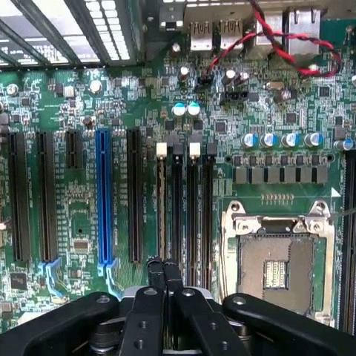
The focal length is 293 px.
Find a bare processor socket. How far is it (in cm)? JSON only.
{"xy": [278, 260], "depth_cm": 19.7}
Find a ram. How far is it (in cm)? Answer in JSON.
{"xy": [159, 208], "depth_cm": 19.9}
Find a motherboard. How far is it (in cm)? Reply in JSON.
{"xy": [84, 96], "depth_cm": 19.8}
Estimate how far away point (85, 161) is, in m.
0.202
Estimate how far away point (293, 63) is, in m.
0.175
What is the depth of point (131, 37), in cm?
14.8
